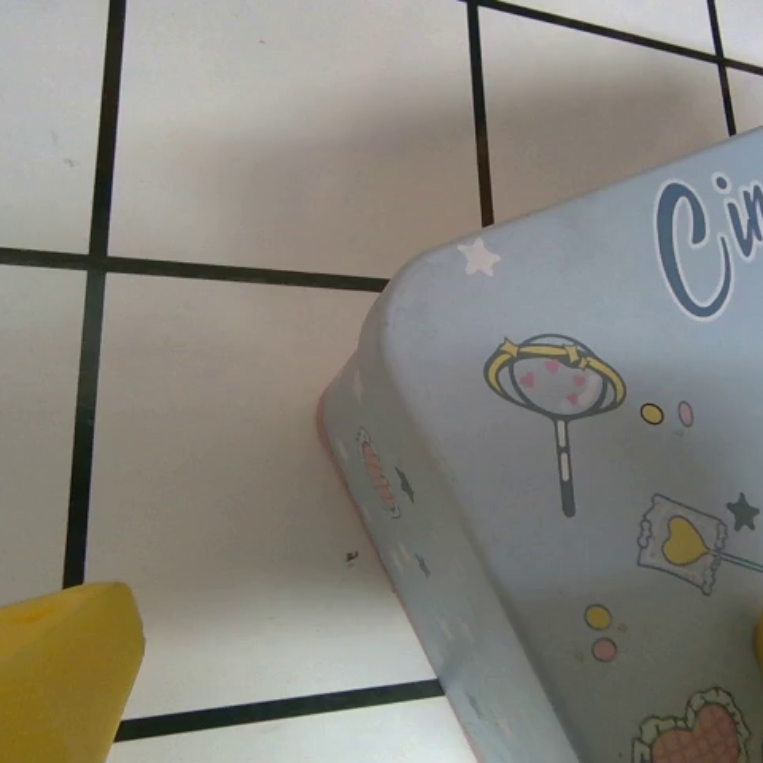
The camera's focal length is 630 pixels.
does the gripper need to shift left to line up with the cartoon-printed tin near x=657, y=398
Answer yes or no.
no
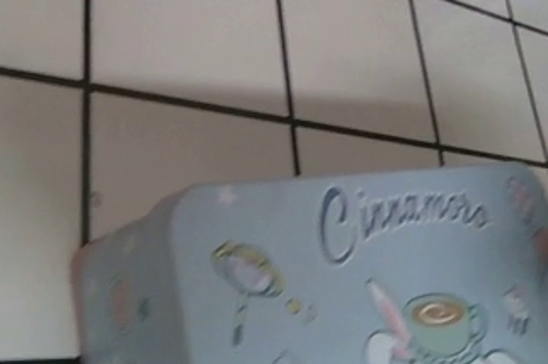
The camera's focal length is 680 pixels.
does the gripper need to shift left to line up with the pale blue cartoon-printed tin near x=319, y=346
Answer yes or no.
no
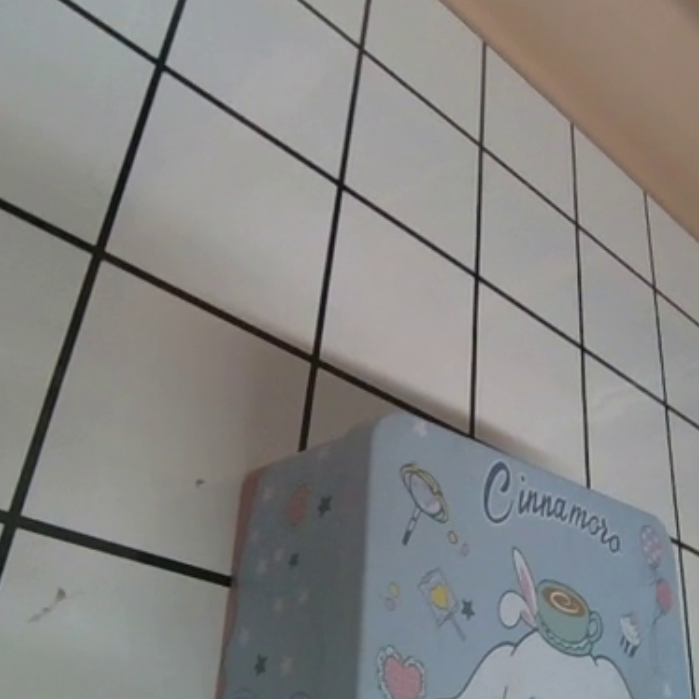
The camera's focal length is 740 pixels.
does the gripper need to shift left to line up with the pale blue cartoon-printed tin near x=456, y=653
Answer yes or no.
no
